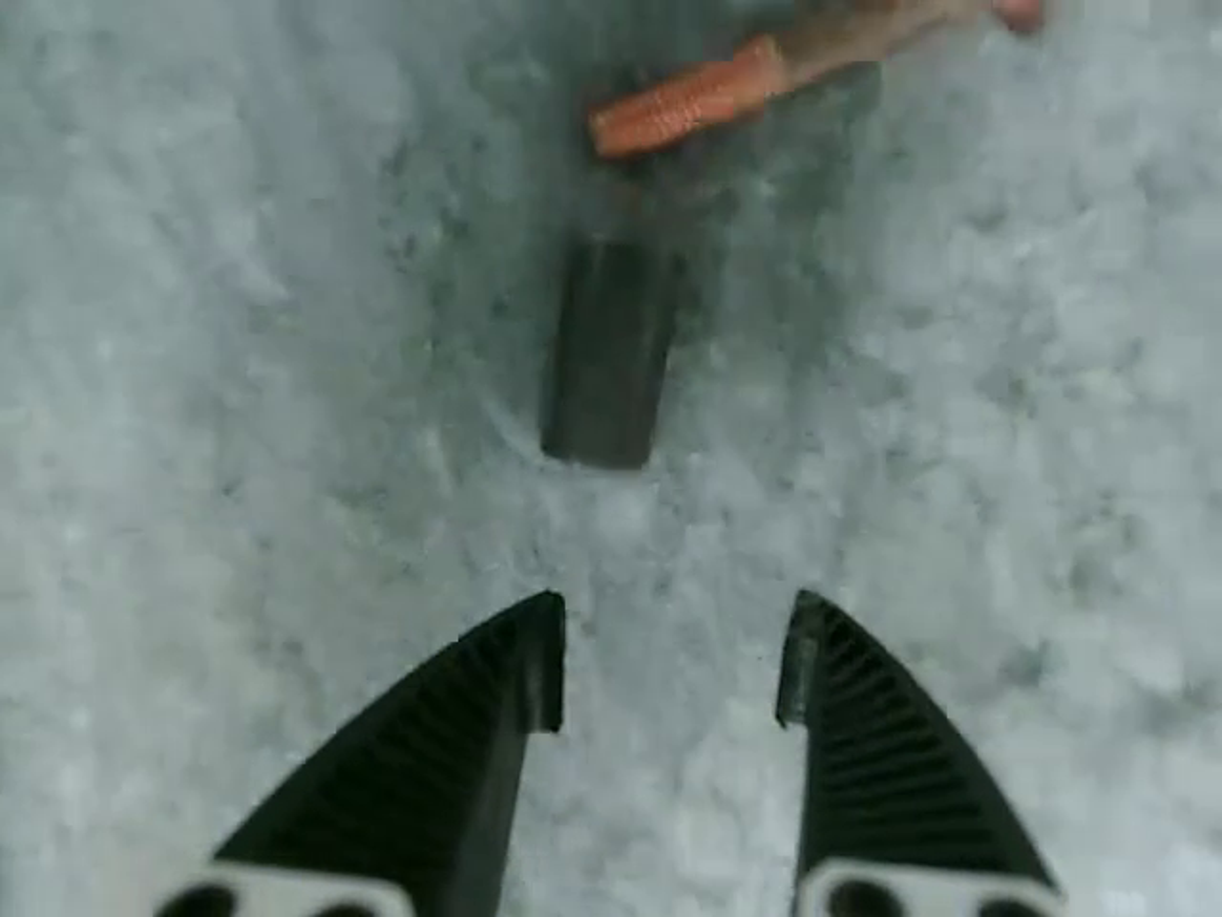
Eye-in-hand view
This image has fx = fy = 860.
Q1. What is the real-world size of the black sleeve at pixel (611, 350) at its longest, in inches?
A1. approximately 1.4 in

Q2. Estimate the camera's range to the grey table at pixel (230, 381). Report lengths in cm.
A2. approximately 14.1 cm

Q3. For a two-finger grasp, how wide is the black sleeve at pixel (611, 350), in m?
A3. approximately 0.018 m

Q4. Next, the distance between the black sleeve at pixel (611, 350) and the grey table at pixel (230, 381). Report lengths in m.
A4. approximately 0.063 m

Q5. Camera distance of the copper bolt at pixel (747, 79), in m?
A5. approximately 0.128 m

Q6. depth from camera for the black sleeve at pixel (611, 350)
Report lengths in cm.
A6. approximately 13.1 cm

